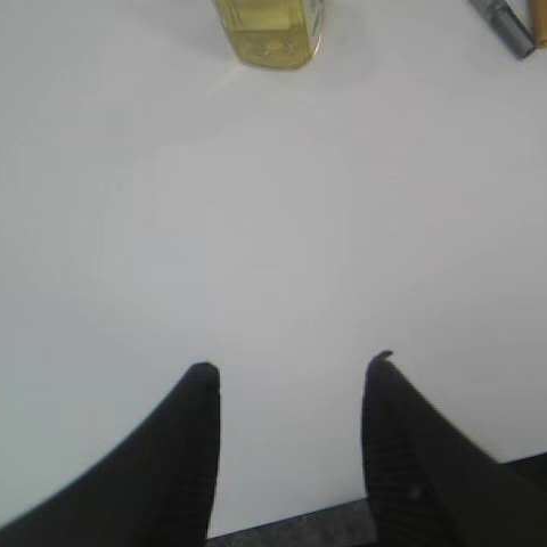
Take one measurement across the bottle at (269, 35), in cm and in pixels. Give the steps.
Real size ≈ 6.6 cm
Opposite edges: (226, 35), (321, 35)
Apparent size = 321 − 226 = 95 px
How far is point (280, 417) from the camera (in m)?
0.35
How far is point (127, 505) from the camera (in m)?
0.07
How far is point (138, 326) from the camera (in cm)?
37.4
